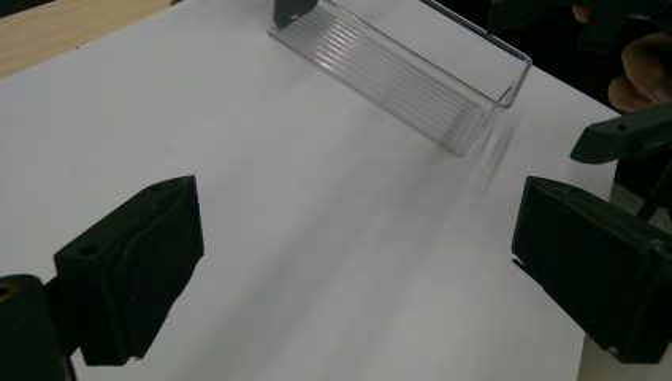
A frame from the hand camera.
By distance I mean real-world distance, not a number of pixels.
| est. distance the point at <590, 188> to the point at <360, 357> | 31.8 cm |
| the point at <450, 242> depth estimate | 29.6 cm |
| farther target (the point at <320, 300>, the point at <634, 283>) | the point at <320, 300> |
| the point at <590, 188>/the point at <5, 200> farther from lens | the point at <590, 188> |
